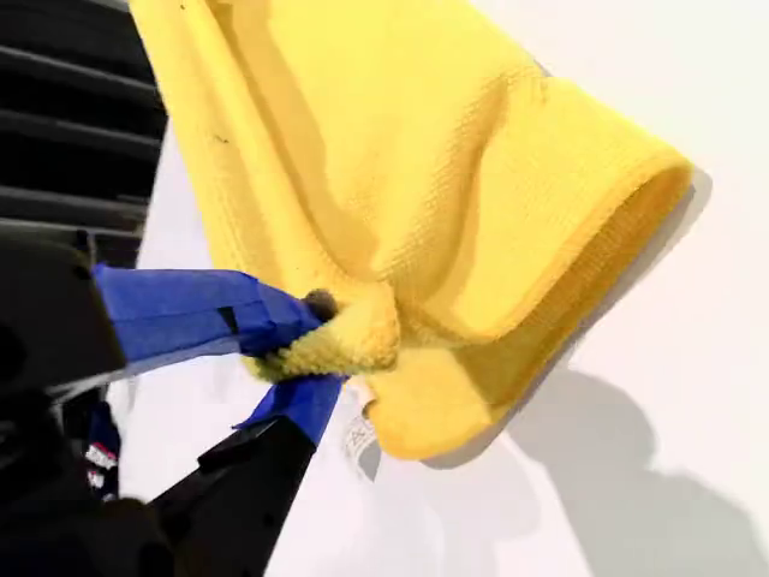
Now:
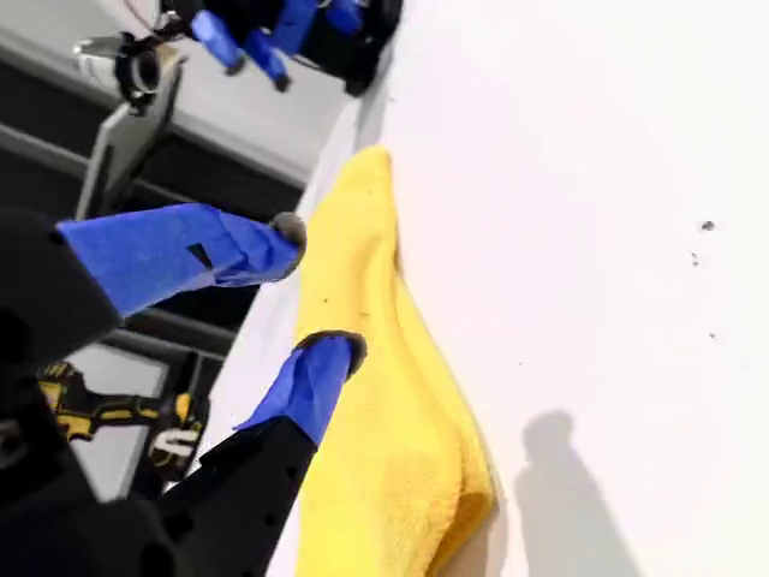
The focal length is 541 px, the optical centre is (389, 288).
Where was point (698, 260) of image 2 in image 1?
out of view
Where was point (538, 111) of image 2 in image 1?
out of view
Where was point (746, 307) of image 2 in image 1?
out of view
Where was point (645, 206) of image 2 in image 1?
out of view
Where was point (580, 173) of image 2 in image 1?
out of view
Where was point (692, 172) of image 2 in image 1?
out of view
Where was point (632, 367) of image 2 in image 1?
[747, 151]
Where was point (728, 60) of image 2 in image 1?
out of view
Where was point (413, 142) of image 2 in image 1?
out of view
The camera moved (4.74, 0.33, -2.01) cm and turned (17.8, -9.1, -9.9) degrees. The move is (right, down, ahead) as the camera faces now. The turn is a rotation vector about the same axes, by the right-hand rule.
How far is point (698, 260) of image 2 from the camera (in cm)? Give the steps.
Match in image 1: out of view, so can't triangulate
Depth by eye ~ 13.5 cm
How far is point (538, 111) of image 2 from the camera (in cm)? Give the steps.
Match in image 1: out of view, so can't triangulate
Depth by eye ~ 24.3 cm
